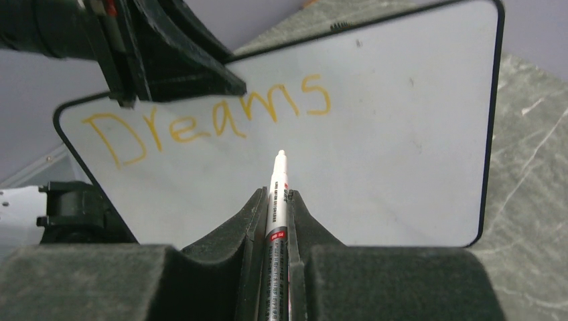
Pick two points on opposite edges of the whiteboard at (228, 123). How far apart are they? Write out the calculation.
Actual span ≈ 42.5 cm
Edges: (55, 125), (491, 122)
Span in the image = √((491 - 55)² + (125 - 122)²) = 436 px
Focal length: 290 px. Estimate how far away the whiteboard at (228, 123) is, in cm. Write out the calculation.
Distance from the camera = focal length · actual span / span in the image = 290 · 42.5 / 436 = 28.3 cm
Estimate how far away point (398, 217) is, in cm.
34.2
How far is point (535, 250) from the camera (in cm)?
37.4
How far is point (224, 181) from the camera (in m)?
0.310
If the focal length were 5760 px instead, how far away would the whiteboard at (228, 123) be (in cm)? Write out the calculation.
Distance from the camera = focal length · actual span / span in the image = 5760 · 42.5 / 436 = 561.5 cm
